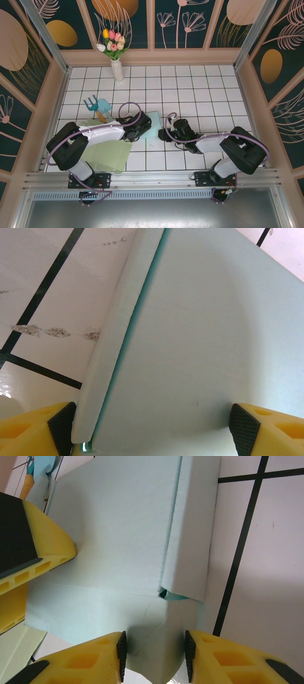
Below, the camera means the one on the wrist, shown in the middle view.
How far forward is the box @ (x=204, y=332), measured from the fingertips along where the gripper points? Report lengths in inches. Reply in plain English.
To be level with the box @ (x=204, y=332), the gripper must still advance 0.7 in.
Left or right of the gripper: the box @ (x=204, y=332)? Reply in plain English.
Relative to the end effector, the box @ (x=204, y=332) falls on the right.
